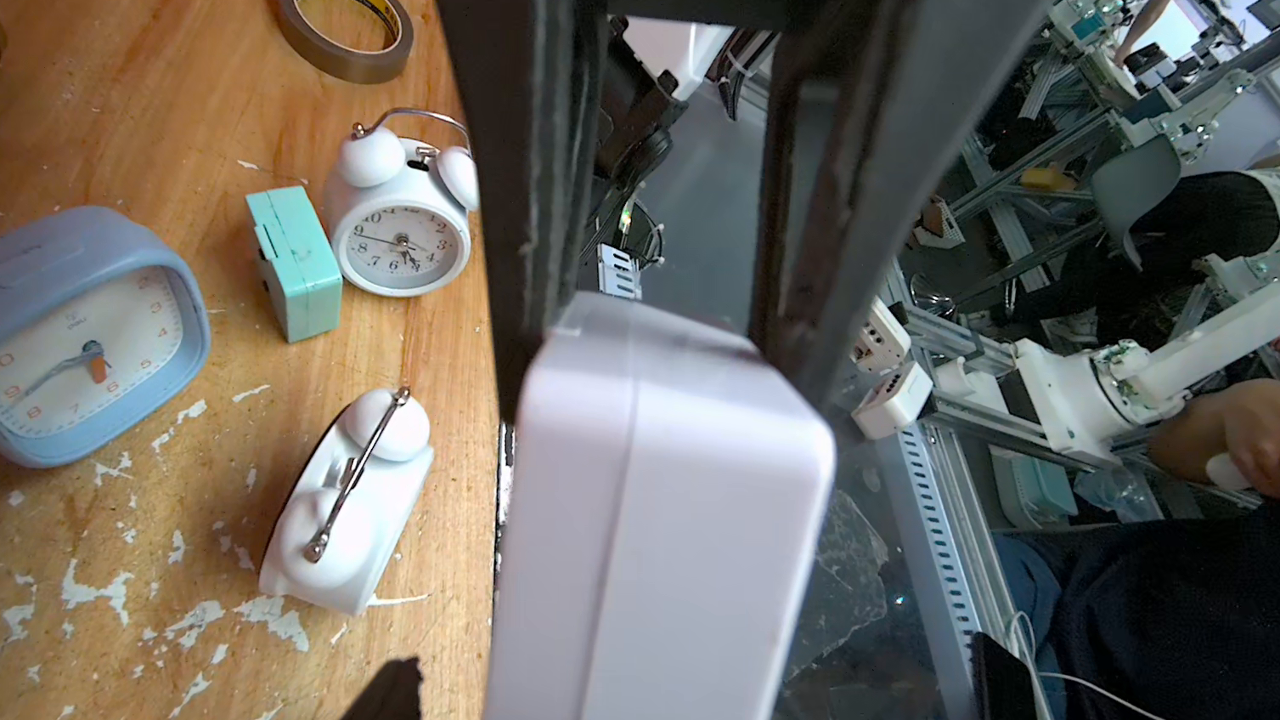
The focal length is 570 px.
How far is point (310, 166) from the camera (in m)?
0.39
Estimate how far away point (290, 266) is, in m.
0.29
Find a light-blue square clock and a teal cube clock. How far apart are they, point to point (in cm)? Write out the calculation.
Light-blue square clock: at (53, 331), depth ≈ 22.3 cm
Teal cube clock: at (296, 257), depth ≈ 29.4 cm
Difference in the image plane ≈ 7.4 cm
Depth difference = 29.4 - 22.3 = 7.1 cm
Distance = √(difference in the image plane² + depth difference²) = √(7.4² + 7.1²) = 10.3 cm
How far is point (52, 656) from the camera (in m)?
0.23
